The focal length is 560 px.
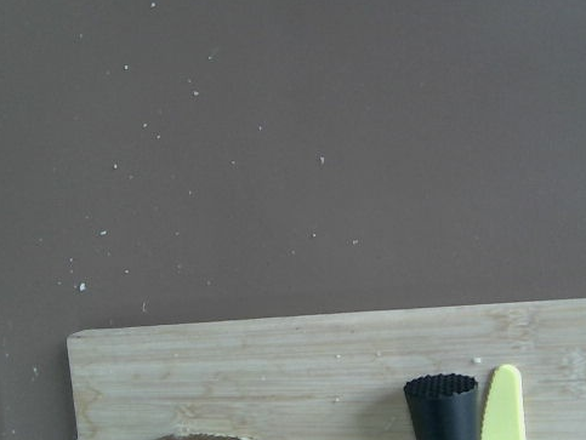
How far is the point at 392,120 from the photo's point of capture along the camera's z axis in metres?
0.284

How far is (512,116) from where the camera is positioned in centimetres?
26.5

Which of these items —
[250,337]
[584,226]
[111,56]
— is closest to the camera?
[584,226]

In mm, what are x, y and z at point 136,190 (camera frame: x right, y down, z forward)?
(-91, -17, 336)

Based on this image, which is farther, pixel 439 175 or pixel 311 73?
pixel 311 73

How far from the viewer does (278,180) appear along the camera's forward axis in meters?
0.306

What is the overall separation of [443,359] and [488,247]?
5.8 centimetres

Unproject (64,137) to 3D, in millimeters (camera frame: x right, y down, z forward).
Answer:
(-139, -50, 353)

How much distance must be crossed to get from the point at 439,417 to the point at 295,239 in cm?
11.9

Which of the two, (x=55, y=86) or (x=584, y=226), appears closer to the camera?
(x=584, y=226)

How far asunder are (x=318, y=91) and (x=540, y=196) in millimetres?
124

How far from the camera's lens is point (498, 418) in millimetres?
246

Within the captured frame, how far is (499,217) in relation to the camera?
0.875 ft

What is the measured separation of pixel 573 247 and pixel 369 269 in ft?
0.322

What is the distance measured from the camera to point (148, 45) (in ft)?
1.091

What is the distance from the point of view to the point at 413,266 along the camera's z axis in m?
0.280

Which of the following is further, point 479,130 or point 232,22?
point 232,22

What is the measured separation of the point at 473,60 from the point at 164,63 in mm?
172

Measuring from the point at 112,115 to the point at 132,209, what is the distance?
0.187 feet

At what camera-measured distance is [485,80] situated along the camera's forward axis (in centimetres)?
26.9

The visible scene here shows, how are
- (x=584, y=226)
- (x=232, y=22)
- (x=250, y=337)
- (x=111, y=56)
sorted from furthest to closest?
(x=111, y=56) → (x=232, y=22) → (x=250, y=337) → (x=584, y=226)

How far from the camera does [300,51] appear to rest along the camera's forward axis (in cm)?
30.1

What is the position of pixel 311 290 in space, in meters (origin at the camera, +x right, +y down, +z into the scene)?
(0.010, 0.038, 0.298)
